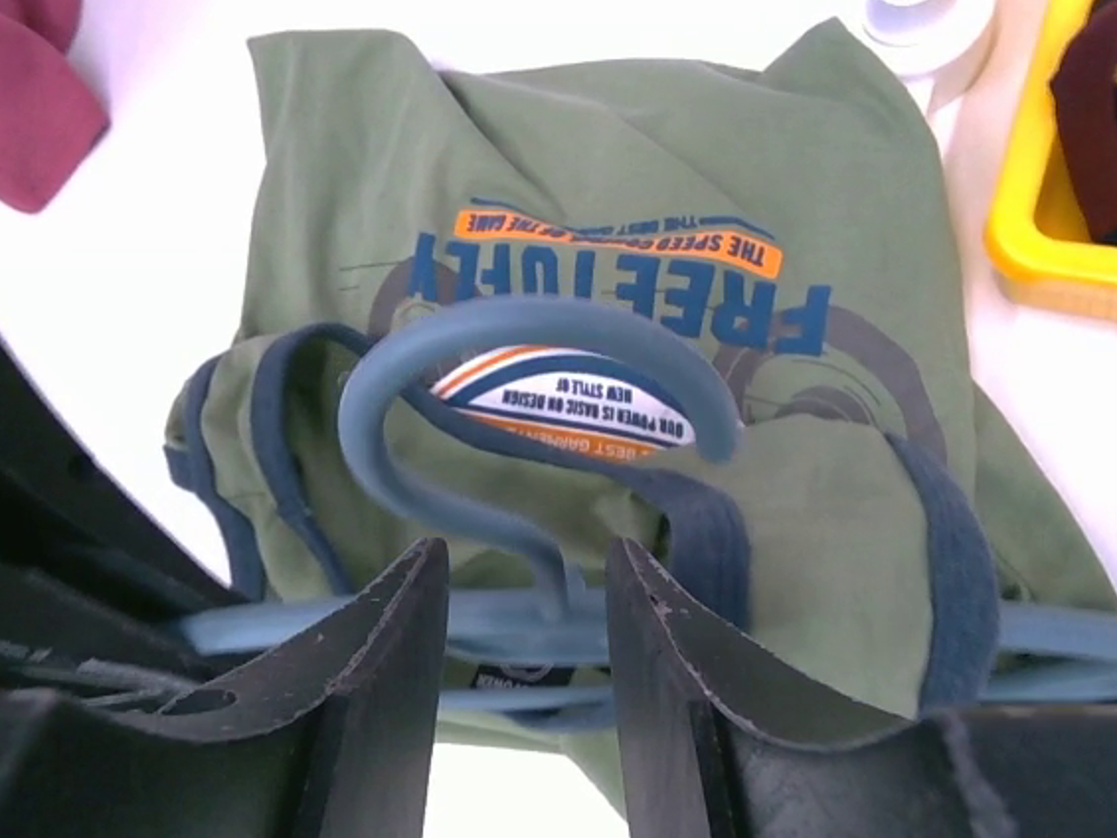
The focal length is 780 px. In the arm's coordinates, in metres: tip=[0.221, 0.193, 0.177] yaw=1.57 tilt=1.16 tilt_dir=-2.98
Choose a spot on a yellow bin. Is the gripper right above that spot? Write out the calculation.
Yellow bin: pixel (1044, 253)
Going straight down, the gripper lands at: (526, 554)
Offset right in the image ≈ 0.123 m
Offset up in the image ≈ 0.094 m
Image right, in the arm's axes = (cos(yaw), sin(yaw)) = (cos(1.57), sin(1.57)) = (0.001, 1.000)
Image up, in the arm's axes = (-sin(yaw), cos(yaw)) = (-1.000, 0.001)
Move = offset right * image right + offset up * image up = 0.123 * (0.001, 1.000) + 0.094 * (-1.000, 0.001) = (-0.094, 0.123) m
New position = tip + move = (0.221, 0.193) + (-0.094, 0.123) = (0.127, 0.316) m
Distance to move = sqrt((-0.094)^2 + 0.123^2) = 0.155 m
Lined up (within 0.02 m)? 0.155 >= 0.02, so no
